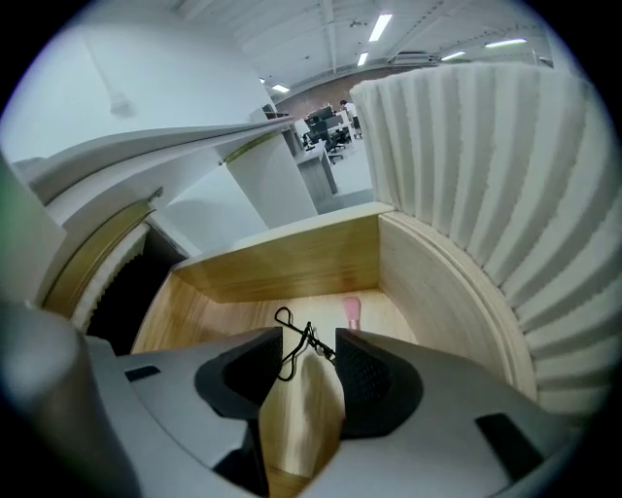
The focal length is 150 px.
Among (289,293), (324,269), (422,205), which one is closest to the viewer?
(422,205)

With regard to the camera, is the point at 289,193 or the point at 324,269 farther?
the point at 289,193

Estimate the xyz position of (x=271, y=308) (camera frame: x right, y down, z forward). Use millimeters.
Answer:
(-49, 72, 195)

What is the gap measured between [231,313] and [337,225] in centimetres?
21.8

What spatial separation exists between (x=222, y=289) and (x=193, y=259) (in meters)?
0.059

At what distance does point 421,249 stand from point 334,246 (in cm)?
6.3

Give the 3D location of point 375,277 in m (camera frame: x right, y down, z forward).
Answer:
(0.069, 0.021, 0.141)

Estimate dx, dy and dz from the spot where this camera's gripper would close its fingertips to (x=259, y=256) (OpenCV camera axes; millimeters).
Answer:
(-37, -53, 26)

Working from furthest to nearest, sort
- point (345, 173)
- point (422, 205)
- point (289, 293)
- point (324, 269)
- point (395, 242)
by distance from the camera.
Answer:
point (345, 173) > point (289, 293) > point (324, 269) > point (395, 242) > point (422, 205)

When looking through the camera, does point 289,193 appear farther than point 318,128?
No

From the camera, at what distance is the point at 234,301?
0.723ft

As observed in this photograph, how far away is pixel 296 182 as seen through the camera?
25.31 inches

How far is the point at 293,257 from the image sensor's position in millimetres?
130

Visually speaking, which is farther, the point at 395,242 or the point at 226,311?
the point at 226,311

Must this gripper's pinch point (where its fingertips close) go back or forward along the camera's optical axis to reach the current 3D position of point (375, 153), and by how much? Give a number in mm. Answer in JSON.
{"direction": "back", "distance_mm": 40}

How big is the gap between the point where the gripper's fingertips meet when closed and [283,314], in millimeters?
83

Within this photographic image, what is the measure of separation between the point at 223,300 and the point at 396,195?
0.876ft

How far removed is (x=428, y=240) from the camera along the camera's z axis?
60 millimetres

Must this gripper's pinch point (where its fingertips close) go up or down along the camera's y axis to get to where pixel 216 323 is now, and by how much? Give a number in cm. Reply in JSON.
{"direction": "down", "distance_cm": 5.9}

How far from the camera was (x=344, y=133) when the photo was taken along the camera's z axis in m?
3.517

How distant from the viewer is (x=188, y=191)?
58.1 cm

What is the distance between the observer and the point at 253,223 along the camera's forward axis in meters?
1.032

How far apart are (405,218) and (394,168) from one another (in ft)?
0.094

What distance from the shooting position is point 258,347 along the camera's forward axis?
69 millimetres

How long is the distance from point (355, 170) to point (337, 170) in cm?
43.7

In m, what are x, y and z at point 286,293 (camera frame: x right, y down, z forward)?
(-0.027, 0.046, 0.182)

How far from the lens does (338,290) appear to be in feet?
0.544
